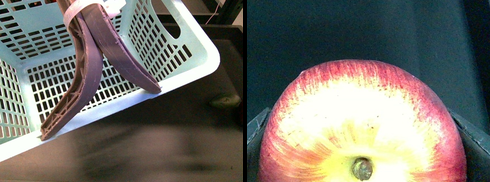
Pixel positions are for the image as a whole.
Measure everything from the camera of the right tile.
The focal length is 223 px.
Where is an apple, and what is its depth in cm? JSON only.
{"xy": [362, 149], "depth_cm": 6.8}
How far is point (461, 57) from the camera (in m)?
0.441
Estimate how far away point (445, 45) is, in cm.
45.0
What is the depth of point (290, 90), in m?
0.076
